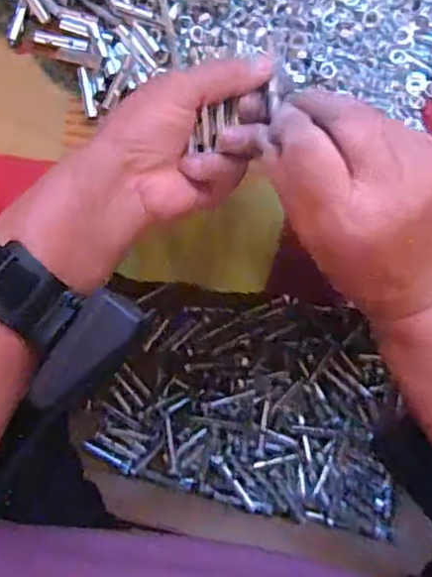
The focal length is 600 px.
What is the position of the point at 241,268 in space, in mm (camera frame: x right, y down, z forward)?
(15, -16, 439)

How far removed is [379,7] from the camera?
441 mm

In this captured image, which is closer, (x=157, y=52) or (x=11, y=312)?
(x=11, y=312)

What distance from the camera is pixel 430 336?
1.083ft

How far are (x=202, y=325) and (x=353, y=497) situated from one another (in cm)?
22.6

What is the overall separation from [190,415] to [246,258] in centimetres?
27.4

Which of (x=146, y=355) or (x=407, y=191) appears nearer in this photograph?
(x=407, y=191)

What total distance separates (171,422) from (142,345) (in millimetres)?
86

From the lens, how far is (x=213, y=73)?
1.056ft

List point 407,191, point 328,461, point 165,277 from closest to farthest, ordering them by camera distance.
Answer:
point 407,191 < point 165,277 < point 328,461

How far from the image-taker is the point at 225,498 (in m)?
0.632

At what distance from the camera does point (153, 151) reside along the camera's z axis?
0.323 metres

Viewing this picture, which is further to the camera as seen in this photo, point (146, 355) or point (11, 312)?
point (146, 355)

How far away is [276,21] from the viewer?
1.457ft

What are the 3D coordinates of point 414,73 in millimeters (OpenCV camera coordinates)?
(142, -158, 452)

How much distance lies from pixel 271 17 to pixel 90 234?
242 mm

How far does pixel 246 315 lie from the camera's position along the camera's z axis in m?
0.686

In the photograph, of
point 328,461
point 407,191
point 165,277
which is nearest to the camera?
point 407,191

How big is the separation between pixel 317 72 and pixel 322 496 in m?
0.426

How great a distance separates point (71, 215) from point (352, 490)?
0.475 metres

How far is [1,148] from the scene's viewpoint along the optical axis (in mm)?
428

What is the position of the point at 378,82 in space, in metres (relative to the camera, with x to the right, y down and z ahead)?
(0.115, -0.151, 0.446)

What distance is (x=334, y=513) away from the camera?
0.663 meters
